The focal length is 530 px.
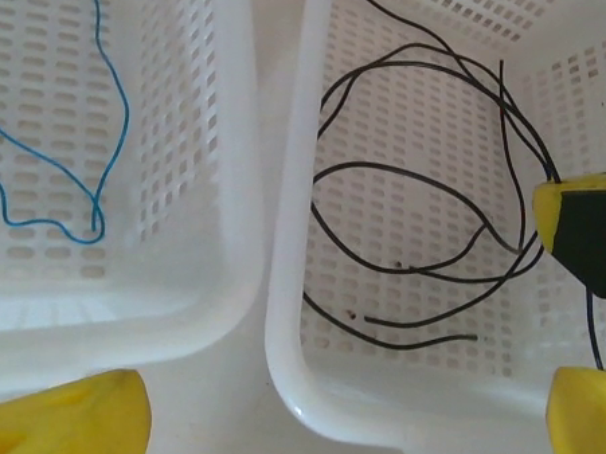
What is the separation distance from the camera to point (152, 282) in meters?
0.25

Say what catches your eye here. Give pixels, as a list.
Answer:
- blue cable (40, 159)

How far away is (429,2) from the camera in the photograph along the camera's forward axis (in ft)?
1.32

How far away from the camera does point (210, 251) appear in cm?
20.9

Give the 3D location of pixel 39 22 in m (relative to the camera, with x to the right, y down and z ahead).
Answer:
(-0.144, -0.113, 0.293)

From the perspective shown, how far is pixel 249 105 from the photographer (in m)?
0.22

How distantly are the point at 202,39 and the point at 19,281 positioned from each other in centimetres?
14.1

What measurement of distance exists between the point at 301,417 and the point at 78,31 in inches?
9.59

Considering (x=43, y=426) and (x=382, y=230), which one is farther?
(x=382, y=230)

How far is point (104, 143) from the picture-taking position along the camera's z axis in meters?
0.29

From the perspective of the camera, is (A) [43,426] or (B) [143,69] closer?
(A) [43,426]

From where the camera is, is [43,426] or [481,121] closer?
[43,426]

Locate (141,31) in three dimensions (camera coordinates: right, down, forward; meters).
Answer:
(-0.091, -0.111, 0.300)

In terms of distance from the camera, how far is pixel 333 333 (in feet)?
1.03

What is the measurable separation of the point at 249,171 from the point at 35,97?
0.480 ft

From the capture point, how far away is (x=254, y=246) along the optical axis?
0.20 metres

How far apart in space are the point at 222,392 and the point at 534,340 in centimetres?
22.2

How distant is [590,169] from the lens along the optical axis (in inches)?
14.63
